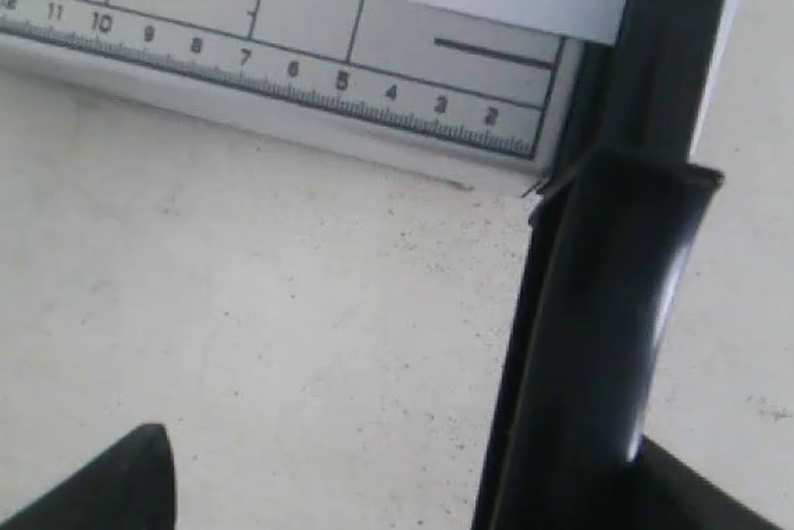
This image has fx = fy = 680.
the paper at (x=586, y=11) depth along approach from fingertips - 39 millimeters.
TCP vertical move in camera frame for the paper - Up.
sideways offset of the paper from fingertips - 39 millimeters to the right.
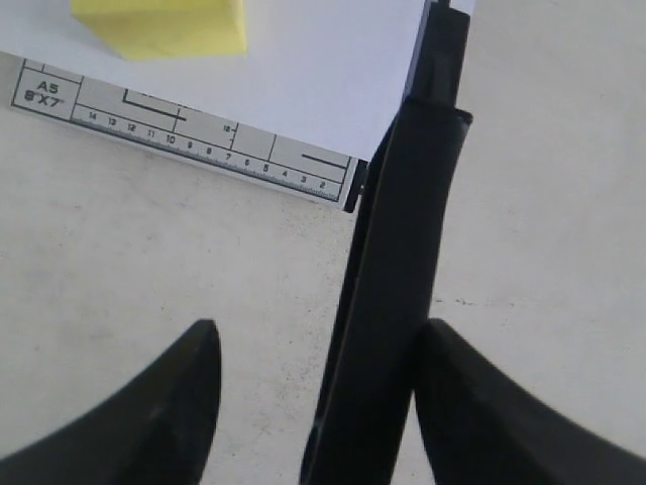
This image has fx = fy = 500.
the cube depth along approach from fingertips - 124 millimeters.
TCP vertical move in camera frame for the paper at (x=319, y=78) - Up.
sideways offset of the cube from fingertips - 73 millimeters to the left.
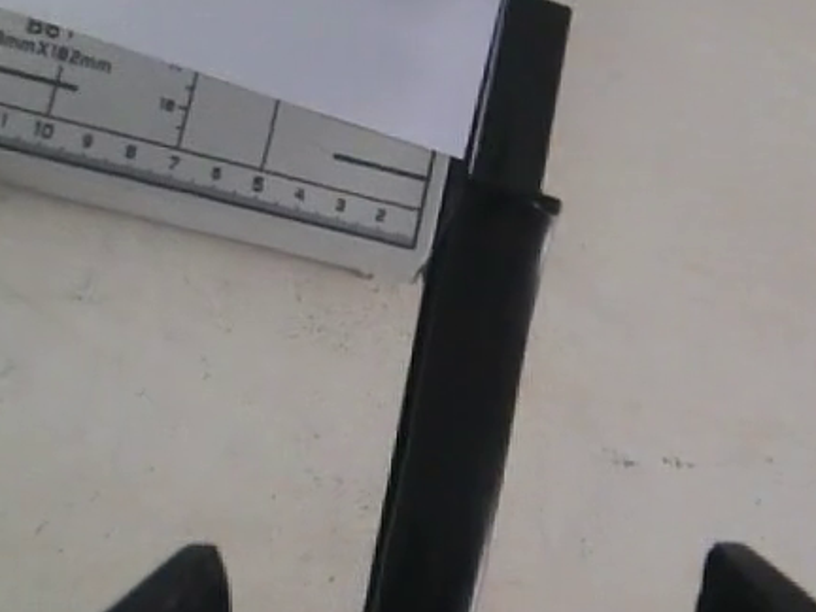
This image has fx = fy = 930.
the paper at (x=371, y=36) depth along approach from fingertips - 146 millimeters.
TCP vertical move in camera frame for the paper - Up.
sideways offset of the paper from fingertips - 23 millimeters to the left.
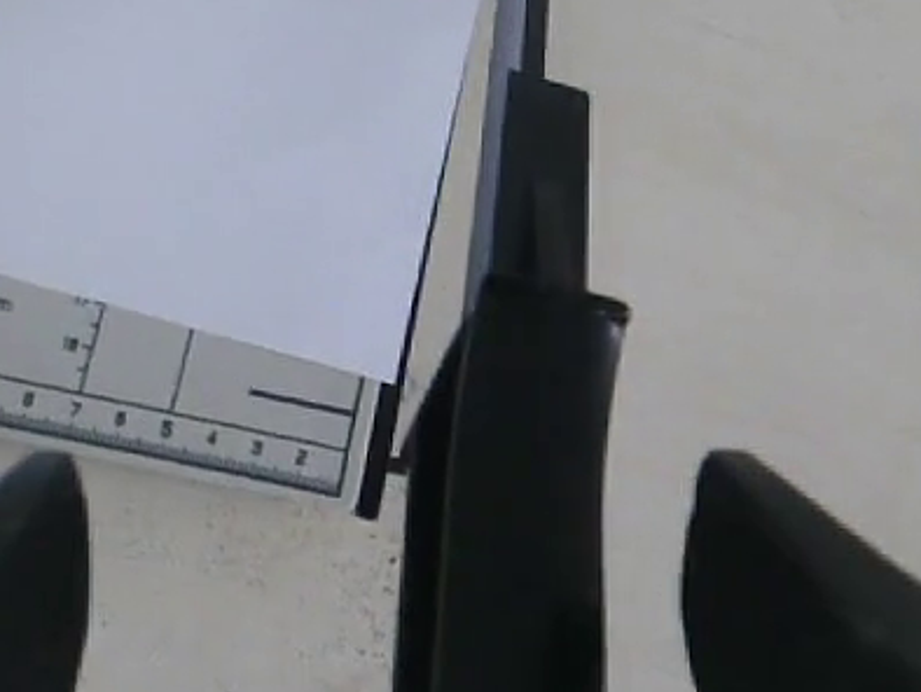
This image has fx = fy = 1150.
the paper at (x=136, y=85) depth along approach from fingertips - 160 millimeters.
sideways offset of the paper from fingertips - 58 millimeters to the left.
